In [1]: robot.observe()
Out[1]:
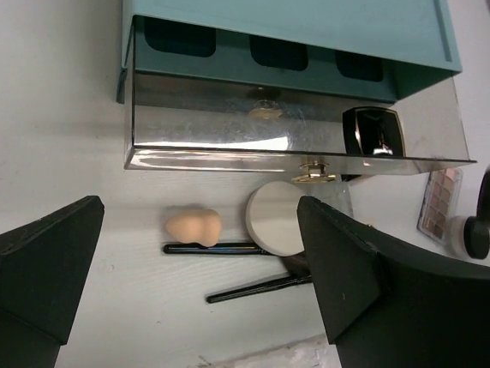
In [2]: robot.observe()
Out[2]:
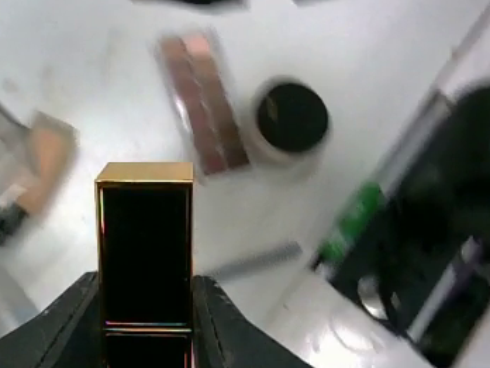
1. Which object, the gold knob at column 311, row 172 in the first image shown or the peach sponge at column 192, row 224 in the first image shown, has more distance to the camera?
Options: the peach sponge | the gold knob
the peach sponge
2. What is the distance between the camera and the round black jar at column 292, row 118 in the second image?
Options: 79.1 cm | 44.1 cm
44.1 cm
